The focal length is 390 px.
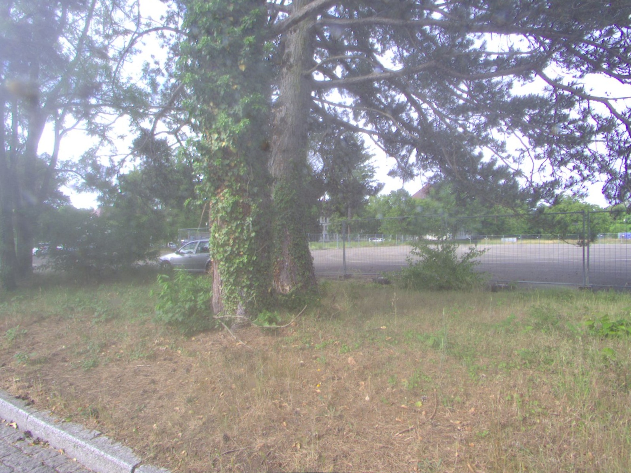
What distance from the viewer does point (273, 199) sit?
5.36m

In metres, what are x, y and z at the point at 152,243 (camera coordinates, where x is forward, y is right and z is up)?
(13.64, -5.80, -0.23)

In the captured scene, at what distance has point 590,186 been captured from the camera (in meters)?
7.06

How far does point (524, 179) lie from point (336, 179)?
6436 millimetres

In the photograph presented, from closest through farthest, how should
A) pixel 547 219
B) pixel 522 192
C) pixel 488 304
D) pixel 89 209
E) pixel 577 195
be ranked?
pixel 488 304
pixel 577 195
pixel 547 219
pixel 522 192
pixel 89 209

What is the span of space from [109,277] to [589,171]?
13438 mm

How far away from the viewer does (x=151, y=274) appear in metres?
12.5

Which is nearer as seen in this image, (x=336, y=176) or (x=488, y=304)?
(x=488, y=304)

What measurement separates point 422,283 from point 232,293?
644cm

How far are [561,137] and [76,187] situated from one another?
50.0ft

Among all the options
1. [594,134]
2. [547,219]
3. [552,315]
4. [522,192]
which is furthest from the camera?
[522,192]

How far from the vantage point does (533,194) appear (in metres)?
10.2

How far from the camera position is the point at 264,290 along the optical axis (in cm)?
489

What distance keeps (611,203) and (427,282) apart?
4.01 meters

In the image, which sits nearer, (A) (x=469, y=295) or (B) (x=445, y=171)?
(A) (x=469, y=295)

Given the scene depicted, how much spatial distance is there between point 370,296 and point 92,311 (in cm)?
505

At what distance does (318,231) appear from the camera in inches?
573

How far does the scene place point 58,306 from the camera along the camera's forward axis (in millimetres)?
6457

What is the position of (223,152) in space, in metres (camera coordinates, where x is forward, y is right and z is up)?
(4.67, -1.11, 0.98)

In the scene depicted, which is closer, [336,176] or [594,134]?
[594,134]

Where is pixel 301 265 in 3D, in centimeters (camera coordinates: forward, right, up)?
(697, -27, -50)

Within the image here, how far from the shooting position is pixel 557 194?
331 inches

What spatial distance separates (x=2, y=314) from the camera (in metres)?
6.07
